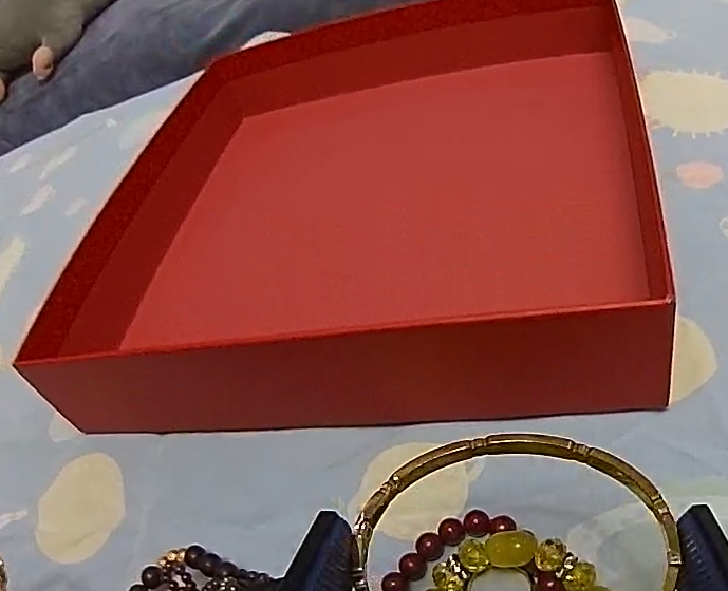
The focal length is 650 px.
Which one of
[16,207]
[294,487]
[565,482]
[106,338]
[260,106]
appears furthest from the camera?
[16,207]

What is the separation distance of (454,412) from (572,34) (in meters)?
0.24

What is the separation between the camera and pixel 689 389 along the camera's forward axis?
0.600 feet

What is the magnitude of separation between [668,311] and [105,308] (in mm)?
245

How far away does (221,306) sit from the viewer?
0.955 feet

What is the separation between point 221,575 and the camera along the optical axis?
187mm

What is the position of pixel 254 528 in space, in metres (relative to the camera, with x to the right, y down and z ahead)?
(-0.039, 0.076, 0.208)

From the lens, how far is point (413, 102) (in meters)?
0.36

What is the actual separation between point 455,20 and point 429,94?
0.149ft

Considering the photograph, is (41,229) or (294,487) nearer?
(294,487)

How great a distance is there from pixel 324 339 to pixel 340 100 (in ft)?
0.80

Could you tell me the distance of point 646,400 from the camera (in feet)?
0.59

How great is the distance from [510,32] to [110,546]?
1.049 feet

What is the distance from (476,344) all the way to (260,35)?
846mm

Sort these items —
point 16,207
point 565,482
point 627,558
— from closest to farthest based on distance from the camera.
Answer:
point 627,558, point 565,482, point 16,207

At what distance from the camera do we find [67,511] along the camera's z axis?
0.24m

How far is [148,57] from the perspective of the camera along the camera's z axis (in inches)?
37.59

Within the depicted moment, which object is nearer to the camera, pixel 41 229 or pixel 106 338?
pixel 106 338

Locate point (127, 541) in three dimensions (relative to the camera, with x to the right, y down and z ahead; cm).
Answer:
(-9.3, 8.8, 22.3)

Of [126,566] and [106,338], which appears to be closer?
[126,566]

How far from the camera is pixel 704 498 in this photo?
15.8cm

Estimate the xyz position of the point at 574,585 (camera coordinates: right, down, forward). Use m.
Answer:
(0.053, 0.075, 0.152)

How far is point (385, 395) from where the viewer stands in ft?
0.66
